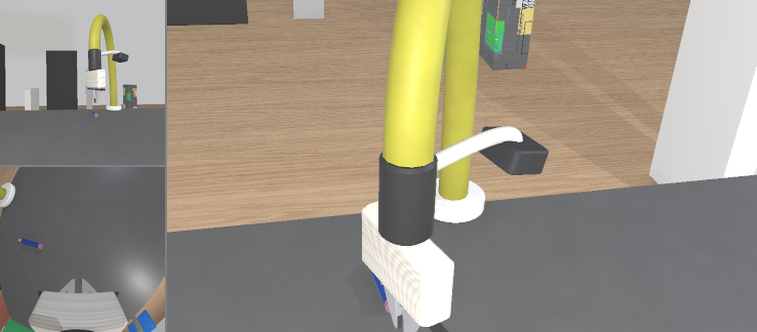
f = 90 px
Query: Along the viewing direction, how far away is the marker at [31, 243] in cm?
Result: 21.5 cm
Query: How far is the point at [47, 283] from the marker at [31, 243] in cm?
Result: 14.4 cm
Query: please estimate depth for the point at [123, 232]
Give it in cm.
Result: 23.3 cm
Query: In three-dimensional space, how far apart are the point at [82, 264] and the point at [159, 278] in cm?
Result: 37.0 cm
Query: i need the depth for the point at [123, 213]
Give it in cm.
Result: 21.9 cm
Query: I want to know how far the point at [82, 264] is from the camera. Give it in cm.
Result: 25.2 cm
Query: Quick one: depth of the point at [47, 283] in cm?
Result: 26.6 cm
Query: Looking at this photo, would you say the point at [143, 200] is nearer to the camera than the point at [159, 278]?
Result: yes
